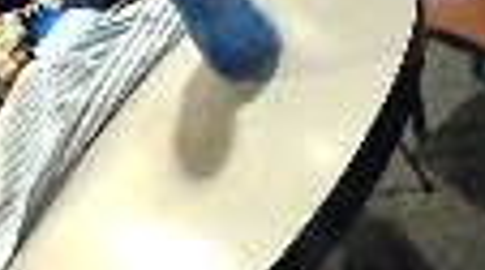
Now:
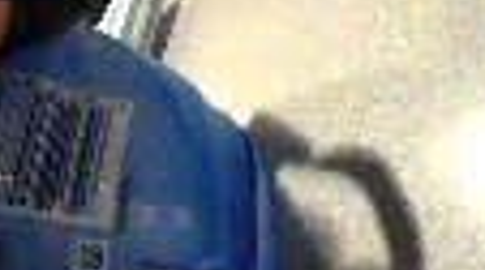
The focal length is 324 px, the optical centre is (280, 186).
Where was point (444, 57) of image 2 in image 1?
out of view
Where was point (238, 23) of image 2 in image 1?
out of view
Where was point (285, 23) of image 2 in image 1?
out of view
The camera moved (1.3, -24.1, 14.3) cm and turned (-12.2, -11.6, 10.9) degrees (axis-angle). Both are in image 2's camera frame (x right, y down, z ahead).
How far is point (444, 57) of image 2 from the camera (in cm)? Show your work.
Match in image 1: out of view, so can't triangulate
Depth by eye ≈ 5.2 cm
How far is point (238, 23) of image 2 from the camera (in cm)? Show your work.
Match in image 1: out of view, so can't triangulate
Depth by eye ≈ 11.2 cm
